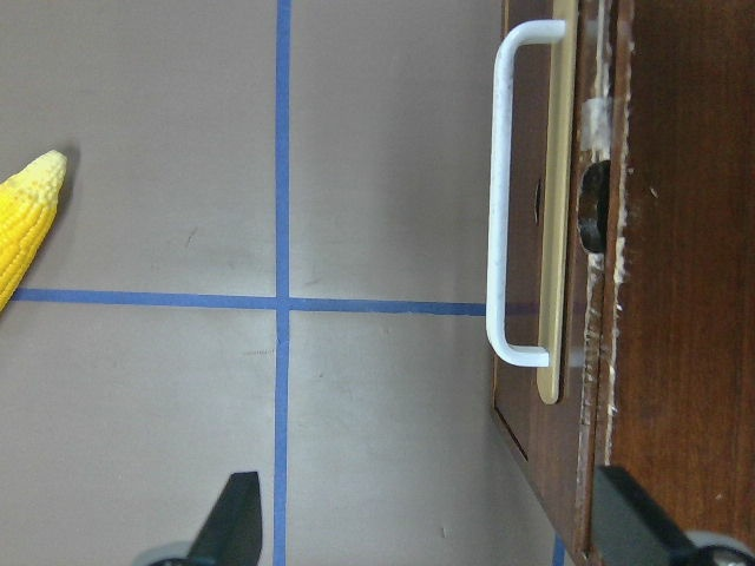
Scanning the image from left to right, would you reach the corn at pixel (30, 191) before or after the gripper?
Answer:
before
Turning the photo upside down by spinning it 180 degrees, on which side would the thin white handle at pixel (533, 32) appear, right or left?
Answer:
left
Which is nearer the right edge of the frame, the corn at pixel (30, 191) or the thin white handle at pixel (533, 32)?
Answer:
the thin white handle
